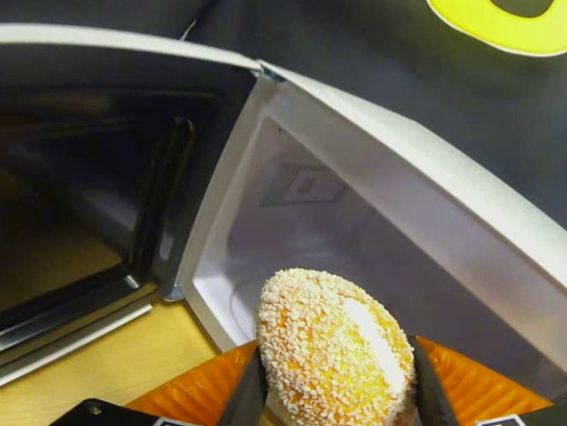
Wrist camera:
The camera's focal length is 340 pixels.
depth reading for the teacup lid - not found
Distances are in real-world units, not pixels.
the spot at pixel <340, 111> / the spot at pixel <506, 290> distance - 0.120m
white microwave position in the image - <459, 199>
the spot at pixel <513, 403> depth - 0.067m
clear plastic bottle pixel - can't see any clear plastic bottle
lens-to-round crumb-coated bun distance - 0.104m
